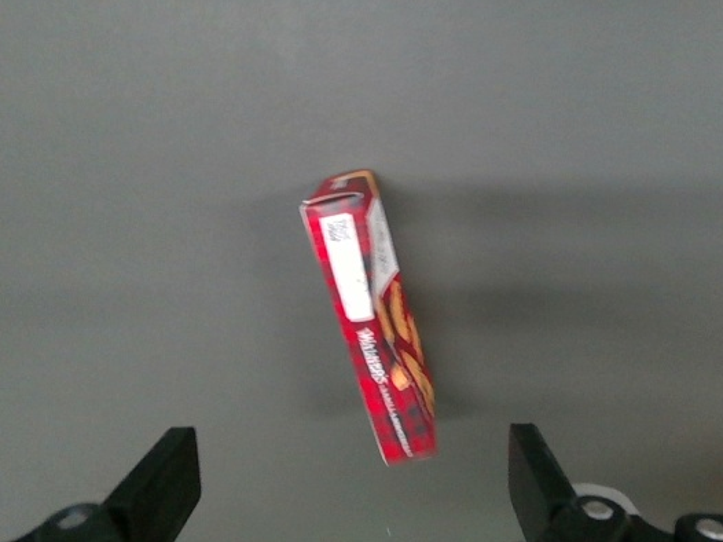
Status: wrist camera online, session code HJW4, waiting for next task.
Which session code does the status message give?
HJW4
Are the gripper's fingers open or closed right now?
Open
Say which is nearer to the lens: the point at 469,370 or the point at 615,522.
the point at 615,522
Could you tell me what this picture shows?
A red plaid cardboard box with pictures of cookies on it sits on a plain grey surface, with two black gripper fingers at the bottom corners.
Roughly how far is the long dark-red cardboard cookie box at 374,318 from the point at 608,281 in the actual scene?
221 mm
Distance of the long dark-red cardboard cookie box at 374,318 from the lens?
373 mm
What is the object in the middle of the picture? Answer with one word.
Box
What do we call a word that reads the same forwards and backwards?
It is called a palindrome.
